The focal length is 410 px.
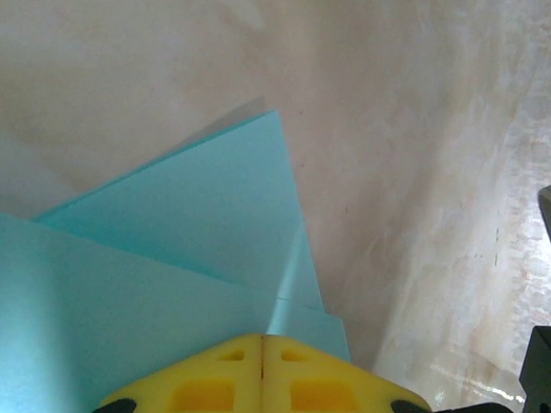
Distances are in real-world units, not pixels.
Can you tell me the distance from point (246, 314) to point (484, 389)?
208 millimetres

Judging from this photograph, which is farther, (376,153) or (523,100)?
(523,100)

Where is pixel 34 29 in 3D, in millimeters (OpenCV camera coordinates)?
(-35, -26, 58)

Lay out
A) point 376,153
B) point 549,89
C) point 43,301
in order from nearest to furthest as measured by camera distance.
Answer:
point 43,301
point 376,153
point 549,89

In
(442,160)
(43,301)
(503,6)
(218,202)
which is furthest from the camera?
(503,6)

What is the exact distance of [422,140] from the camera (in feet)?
0.49

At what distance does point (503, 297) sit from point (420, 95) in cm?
15.9

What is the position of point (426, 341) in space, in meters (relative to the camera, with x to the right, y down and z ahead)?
(0.062, 0.055, 0.170)

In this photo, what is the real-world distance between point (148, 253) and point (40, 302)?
19 millimetres

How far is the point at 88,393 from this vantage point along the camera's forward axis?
67mm

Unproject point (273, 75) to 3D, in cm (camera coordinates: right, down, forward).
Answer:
(-0.1, -2.9, 9.3)

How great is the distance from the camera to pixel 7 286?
0.06 metres

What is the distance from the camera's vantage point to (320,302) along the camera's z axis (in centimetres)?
11.4

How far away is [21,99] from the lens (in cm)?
5.7

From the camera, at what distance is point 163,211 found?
0.08m

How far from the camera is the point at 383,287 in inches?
5.51

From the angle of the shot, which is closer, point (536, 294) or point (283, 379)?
point (283, 379)

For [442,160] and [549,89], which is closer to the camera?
[442,160]

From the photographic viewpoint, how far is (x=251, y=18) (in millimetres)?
87

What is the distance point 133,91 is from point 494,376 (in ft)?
0.88

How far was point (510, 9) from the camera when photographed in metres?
0.21

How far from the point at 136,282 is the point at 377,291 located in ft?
0.29

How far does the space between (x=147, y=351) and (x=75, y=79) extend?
48mm
